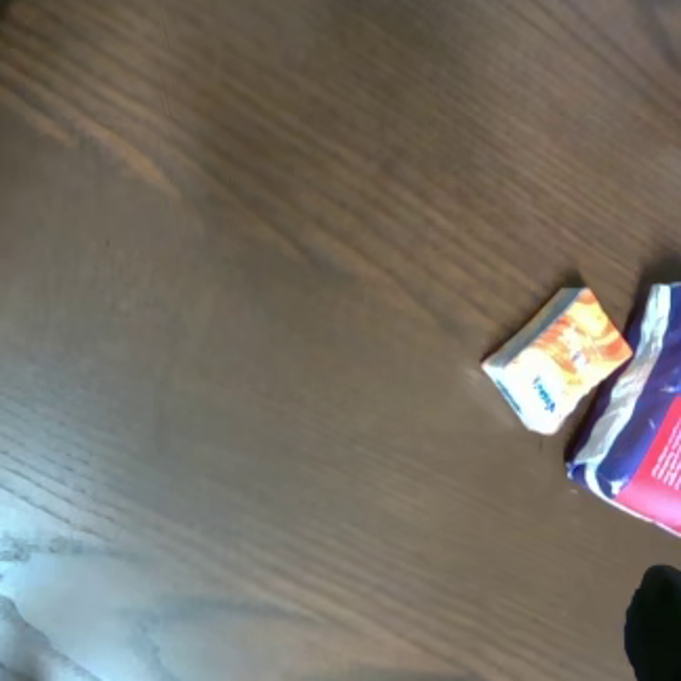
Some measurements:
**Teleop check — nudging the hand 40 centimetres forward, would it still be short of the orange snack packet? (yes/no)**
No

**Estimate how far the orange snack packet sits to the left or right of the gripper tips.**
15.2 centimetres to the right

